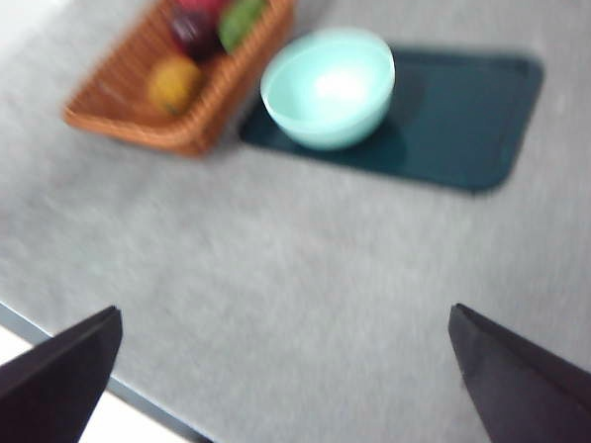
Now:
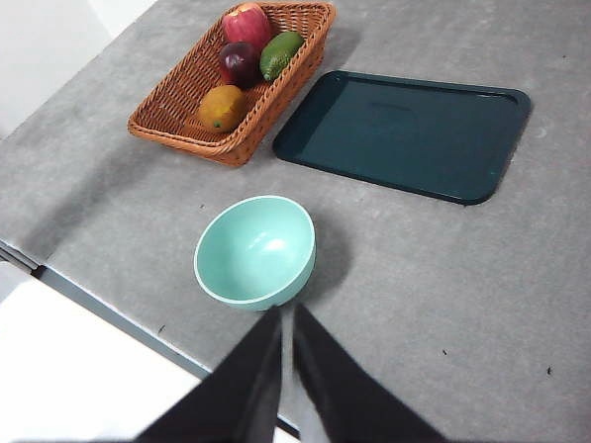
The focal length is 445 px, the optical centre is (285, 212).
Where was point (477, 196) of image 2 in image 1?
[488, 183]
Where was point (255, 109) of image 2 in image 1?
[215, 87]
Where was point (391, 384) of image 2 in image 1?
[399, 430]
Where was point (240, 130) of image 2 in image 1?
[196, 113]
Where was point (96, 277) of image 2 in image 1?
[33, 301]
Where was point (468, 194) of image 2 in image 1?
[477, 181]
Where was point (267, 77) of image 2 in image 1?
[228, 49]
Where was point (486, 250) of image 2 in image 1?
[504, 251]
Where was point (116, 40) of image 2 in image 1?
[56, 14]
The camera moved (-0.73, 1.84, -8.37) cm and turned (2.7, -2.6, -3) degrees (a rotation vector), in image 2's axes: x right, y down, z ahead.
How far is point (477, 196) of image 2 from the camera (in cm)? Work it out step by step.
Same point in image 1: (488, 183)
Lens distortion: small
With the camera's turn undone = (488, 183) rotated by (-2.7, 2.6, 3) degrees = (513, 215)
Shift in x = 513 - 477 = 36 px
Pixels from centre = 513 - 285 = 228 px
Depth = (focal length * move right - pixels from centre * move ahead) / shift = (445 * (-0.73) - 228 * (-8.37)) / 36 = (-324.85 - (-1908.36)) / 36 = 1583.51 / 36 = 44.0 cm
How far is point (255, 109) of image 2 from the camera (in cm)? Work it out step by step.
Same point in image 1: (215, 87)
Lens distortion: small
With the camera's turn undone = (215, 87) rotated by (-2.7, 2.6, 3) degrees = (242, 107)
Shift in x = 242 - 255 = -13 px
Pixels from centre = 242 - 285 = -43 px
Depth = (focal length * move right - pixels from centre * move ahead) / shift = (445 * (-0.73) - (-43) * (-8.37)) / (-13) = (-324.85 - 359.91) / (-13) = -684.76 / (-13) = 52.7 cm
